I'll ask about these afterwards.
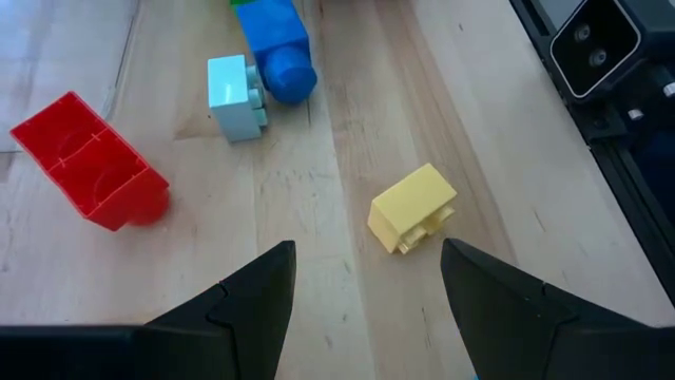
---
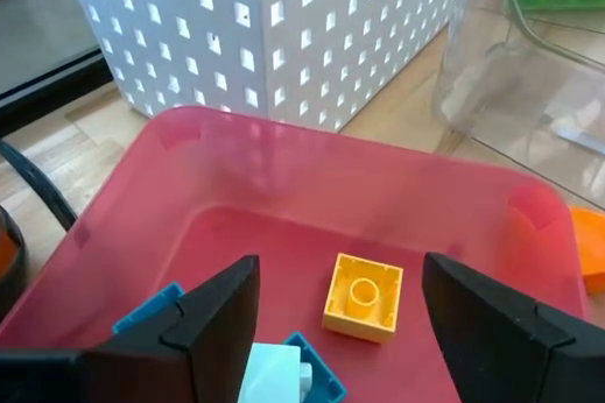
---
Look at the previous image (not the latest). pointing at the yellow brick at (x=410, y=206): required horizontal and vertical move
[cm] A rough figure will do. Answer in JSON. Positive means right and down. {"right_cm": 2, "down_cm": 0}
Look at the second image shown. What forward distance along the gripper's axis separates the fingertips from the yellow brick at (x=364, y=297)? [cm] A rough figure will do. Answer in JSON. {"answer_cm": 5}
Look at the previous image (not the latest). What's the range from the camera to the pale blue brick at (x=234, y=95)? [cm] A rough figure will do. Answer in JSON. {"answer_cm": 17}
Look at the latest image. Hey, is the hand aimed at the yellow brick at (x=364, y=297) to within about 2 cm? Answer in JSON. {"answer": false}
